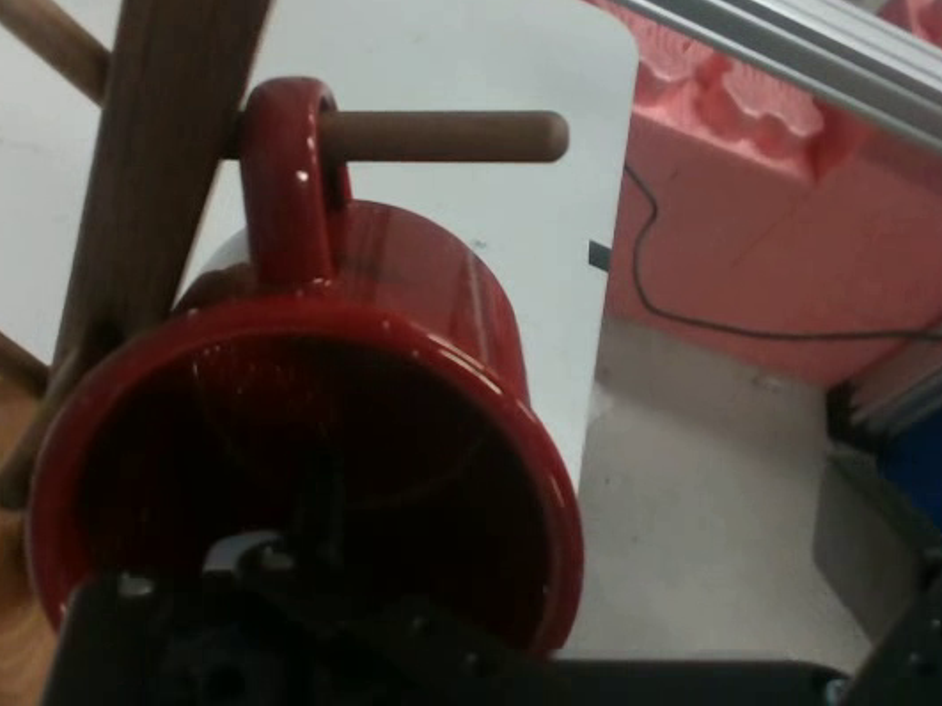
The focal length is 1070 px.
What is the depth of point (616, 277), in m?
1.266
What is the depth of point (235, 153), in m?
0.198
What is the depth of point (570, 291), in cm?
57.2
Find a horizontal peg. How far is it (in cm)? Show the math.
Location: (453, 137)
Edge pixels: (321, 138), (568, 138)
Size in pixels = 568 - 321 = 247 px
Real size ≈ 4.4 cm
Depth = focal length * real size / size in pixels = 1070 * 4.4 / 247 = 19.1 cm
